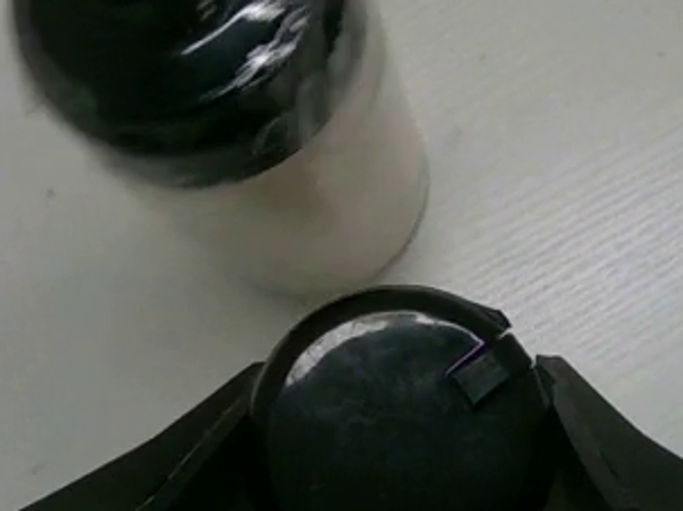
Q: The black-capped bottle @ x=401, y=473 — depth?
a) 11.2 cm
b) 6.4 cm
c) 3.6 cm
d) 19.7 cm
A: a
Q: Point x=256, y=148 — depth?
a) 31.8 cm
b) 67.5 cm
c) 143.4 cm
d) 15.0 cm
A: d
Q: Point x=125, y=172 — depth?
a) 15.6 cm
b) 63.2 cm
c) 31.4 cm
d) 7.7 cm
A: a
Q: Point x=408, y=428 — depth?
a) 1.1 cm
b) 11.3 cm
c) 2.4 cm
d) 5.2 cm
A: b
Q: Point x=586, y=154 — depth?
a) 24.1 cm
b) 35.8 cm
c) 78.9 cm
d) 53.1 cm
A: a
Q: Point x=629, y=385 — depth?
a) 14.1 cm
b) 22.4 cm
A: b
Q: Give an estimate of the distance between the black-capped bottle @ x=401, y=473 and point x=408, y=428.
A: 0.6 cm
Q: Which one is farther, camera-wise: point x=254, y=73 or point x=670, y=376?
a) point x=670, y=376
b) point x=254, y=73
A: a
